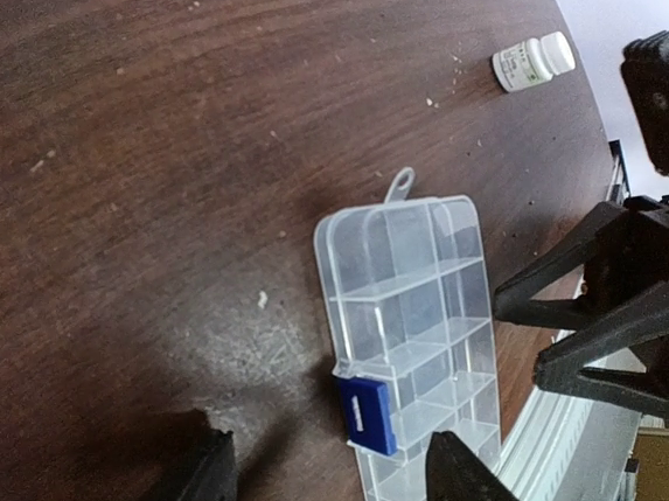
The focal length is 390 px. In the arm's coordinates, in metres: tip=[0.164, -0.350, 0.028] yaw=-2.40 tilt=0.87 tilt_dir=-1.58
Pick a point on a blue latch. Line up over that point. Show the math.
Blue latch: at (366, 399)
Spot straight below the gripper: (288, 433)
Error right in the image ≈ 0.019 m
Error up in the image ≈ 0.011 m
Image right, in the arm's axes = (cos(yaw), sin(yaw)) = (cos(-2.40), sin(-2.40)) = (-0.737, -0.675)
Image up, in the arm's axes = (-sin(yaw), cos(yaw)) = (0.675, -0.737)
Move = error right · image right + error up · image up = 0.019 · (-0.737, -0.675) + 0.011 · (0.675, -0.737) = (-0.007, -0.021) m
New position = tip + move = (0.164, -0.350) + (-0.007, -0.021) = (0.157, -0.371) m
Distance to move = √((-0.007)² + (-0.021)²) = 0.022 m
Lined up to begin with (within 0.02 m)? 0.022 ≥ 0.02, so no
